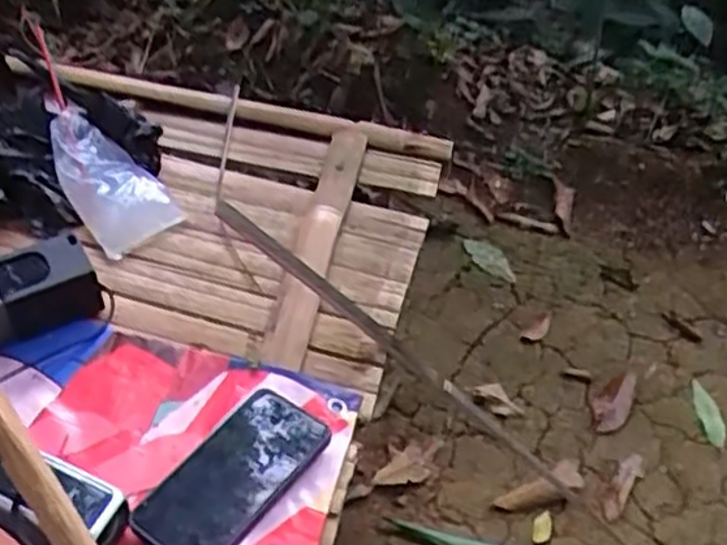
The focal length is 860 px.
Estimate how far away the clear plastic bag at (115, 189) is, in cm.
88.9
